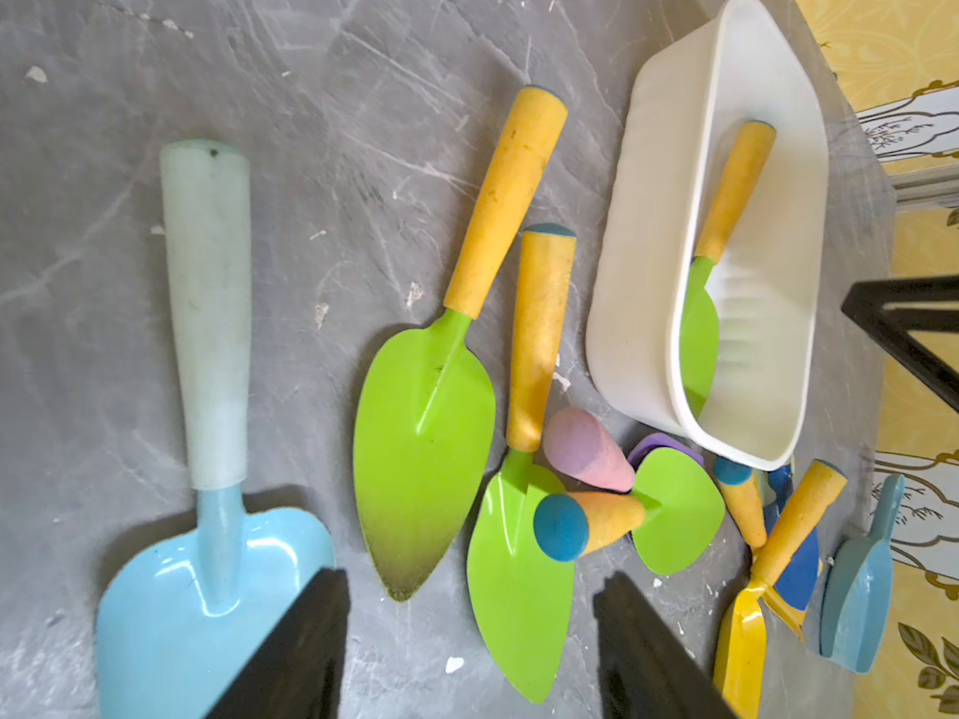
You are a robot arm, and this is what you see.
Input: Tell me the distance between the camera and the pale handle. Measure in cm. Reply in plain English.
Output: The picture puts the pale handle at a depth of 15.5 centimetres.
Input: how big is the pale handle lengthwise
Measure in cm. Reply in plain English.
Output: From one end to the other, the pale handle is roughly 10.3 centimetres.
